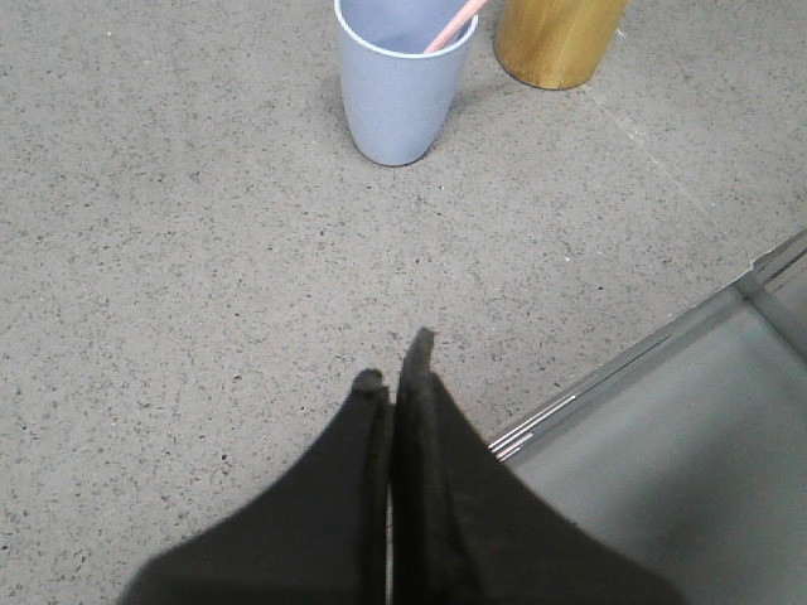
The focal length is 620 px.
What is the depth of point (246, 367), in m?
0.340
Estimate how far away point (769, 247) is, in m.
0.411
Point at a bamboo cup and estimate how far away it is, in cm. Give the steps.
Location: (550, 40)
Endpoints: (494, 44), (607, 44)
Size in pixels = 607 - 494 = 113 px
Physical size ~ 8.0 cm
Depth = focal length * physical size / size in pixels = 620 * 8.0 / 113 = 43.9 cm
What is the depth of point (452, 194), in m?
0.410
